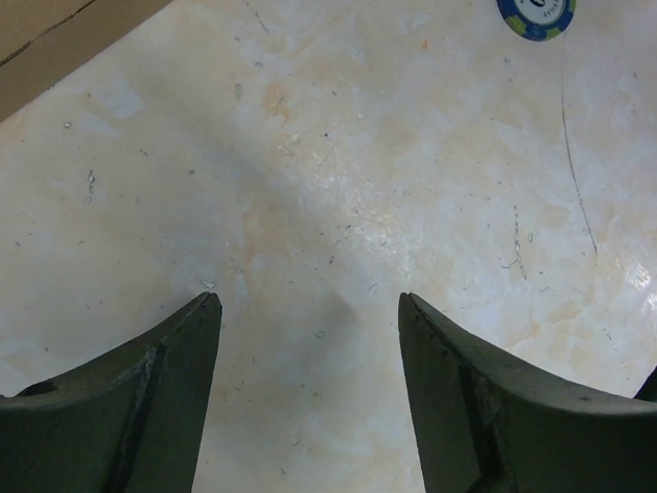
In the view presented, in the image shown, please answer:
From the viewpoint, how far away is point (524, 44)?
202mm

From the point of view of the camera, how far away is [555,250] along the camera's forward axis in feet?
0.671

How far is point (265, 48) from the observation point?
16.7cm

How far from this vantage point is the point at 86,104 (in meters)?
0.149

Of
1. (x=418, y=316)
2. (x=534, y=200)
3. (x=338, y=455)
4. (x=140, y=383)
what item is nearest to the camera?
(x=140, y=383)

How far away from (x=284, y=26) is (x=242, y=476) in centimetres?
16.9

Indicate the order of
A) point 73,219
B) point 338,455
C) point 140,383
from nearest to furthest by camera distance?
point 140,383, point 73,219, point 338,455

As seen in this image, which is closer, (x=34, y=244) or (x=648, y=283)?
(x=34, y=244)

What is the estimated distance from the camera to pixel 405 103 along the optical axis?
7.24 inches

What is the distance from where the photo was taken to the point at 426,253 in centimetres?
18.5

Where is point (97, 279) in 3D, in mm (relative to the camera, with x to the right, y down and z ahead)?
(-79, 11, 149)

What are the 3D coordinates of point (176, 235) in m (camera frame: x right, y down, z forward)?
(-0.054, -0.004, 0.157)

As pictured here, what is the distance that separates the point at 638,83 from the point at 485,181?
100mm

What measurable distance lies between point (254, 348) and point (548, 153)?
0.504 feet

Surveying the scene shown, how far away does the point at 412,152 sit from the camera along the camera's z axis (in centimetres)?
18.4

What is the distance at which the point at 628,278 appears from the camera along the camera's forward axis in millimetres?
216

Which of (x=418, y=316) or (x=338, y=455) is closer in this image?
(x=418, y=316)

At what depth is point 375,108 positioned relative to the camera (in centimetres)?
18.0

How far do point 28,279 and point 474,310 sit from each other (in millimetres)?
168

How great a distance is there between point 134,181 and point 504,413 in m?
0.134

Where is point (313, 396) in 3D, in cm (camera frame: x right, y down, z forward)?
(-0.6, 5.7, 17.0)

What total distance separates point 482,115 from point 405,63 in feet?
0.133

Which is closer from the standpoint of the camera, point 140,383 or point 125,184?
point 140,383
